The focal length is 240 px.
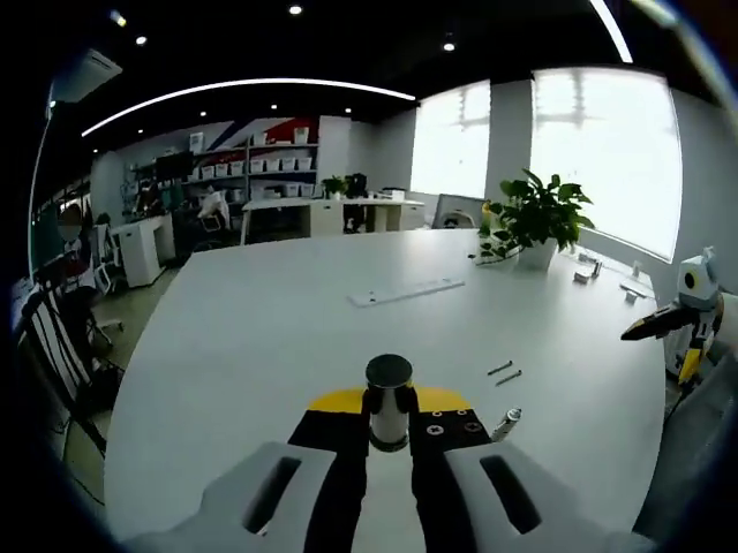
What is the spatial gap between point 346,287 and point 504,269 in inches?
20.94

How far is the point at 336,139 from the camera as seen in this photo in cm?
461.7

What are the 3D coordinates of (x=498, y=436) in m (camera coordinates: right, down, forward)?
(0.104, 0.141, 0.172)

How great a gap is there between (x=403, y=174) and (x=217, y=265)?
13.954 feet

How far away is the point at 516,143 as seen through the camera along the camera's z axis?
2.183 meters

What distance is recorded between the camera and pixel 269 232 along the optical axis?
3704 millimetres

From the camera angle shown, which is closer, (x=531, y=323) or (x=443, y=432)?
(x=443, y=432)

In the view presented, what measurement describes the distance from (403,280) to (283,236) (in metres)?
3.532

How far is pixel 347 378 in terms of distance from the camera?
0.947 ft

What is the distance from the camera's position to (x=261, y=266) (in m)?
0.629

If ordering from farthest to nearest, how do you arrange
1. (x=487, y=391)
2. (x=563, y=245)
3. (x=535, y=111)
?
(x=535, y=111) → (x=563, y=245) → (x=487, y=391)

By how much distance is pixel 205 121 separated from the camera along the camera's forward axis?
3.251m

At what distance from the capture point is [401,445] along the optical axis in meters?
0.123

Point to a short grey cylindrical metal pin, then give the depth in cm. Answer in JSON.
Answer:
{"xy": [390, 403], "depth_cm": 10.1}

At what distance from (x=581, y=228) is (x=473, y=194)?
62.55 inches

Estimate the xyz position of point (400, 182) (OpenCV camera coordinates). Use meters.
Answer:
(0.298, -1.891, 4.398)

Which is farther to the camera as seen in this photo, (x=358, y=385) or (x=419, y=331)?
(x=419, y=331)

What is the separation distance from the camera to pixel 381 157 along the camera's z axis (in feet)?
15.850
